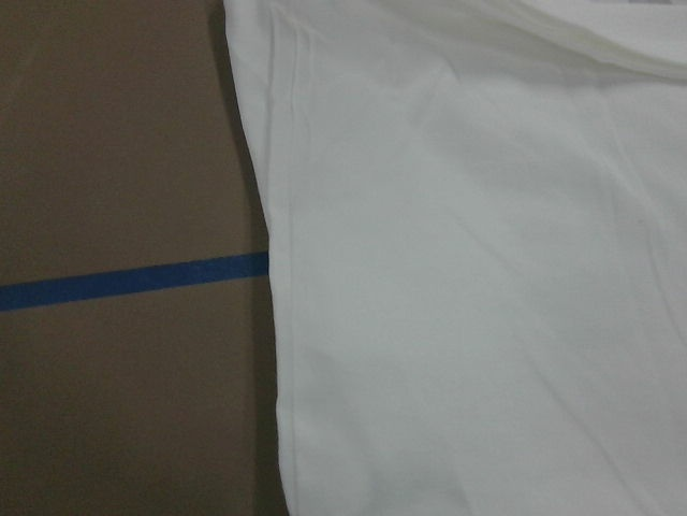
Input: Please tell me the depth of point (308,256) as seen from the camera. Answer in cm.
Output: 20.0cm
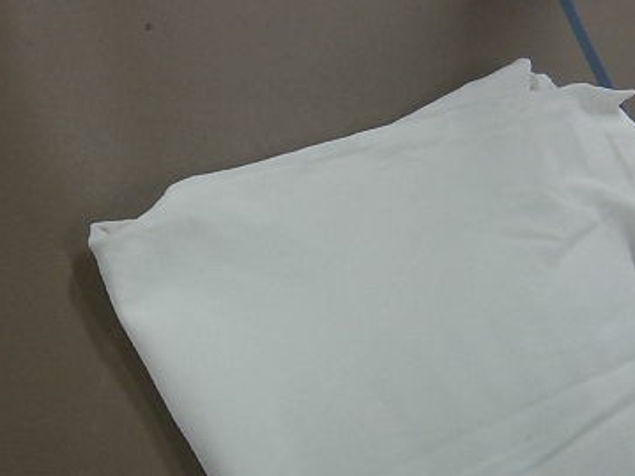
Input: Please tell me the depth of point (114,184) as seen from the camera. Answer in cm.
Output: 36.1cm
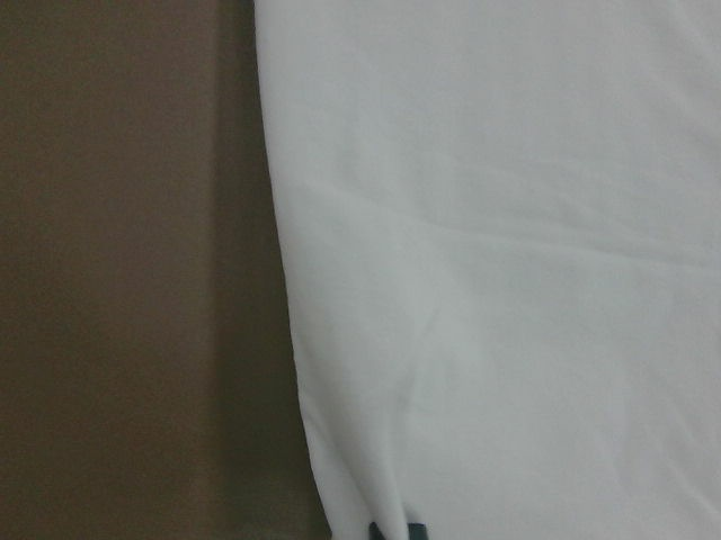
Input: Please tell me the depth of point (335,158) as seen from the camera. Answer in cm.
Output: 17.6cm
